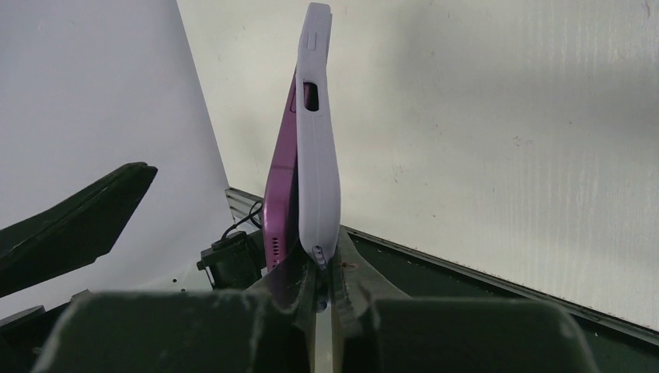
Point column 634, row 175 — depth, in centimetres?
Somewhere near 17.1 cm.
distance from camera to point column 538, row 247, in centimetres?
The camera is 22.4 cm from point column 538, row 247.
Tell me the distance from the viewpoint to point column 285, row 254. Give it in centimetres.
Point column 285, row 254 sits about 10.3 cm away.
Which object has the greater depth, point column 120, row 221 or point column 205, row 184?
Point column 205, row 184 is farther.
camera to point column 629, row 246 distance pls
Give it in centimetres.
Point column 629, row 246 sits about 18.2 cm away.
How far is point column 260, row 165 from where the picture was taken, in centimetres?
That's 58.4 cm.
